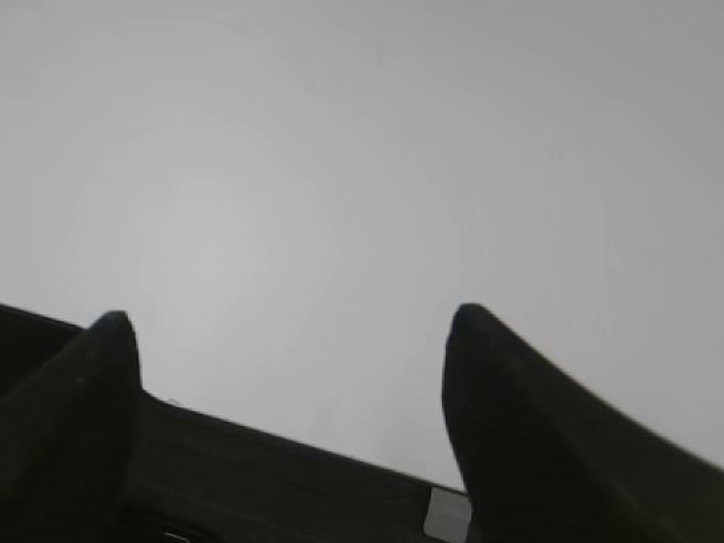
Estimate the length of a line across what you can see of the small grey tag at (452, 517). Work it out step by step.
Real size ≈ 5.6 cm
Opposite edges: (427, 512), (468, 521)
Size in the image = √((468 - 427)² + (521 - 512)²) = 42 px
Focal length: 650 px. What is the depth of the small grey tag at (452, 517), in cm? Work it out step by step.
Depth = focal length × real size / size in the image = 650 × 5.6 / 42 = 86.7 cm
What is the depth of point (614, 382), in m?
0.313
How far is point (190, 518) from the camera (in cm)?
89.6
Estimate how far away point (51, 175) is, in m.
0.371
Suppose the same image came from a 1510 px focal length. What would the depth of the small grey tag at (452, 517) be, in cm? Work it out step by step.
Depth = focal length × real size / size in the image = 1510 × 5.6 / 42 = 201.3 cm
